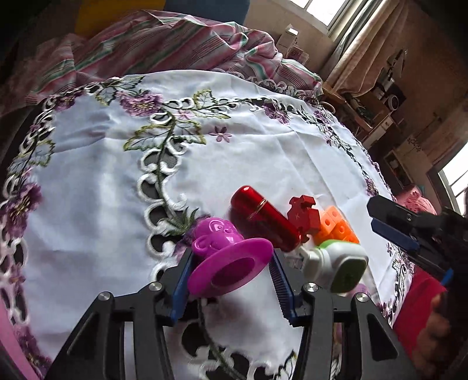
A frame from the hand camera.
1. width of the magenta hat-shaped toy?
I'd say 0.043 m.
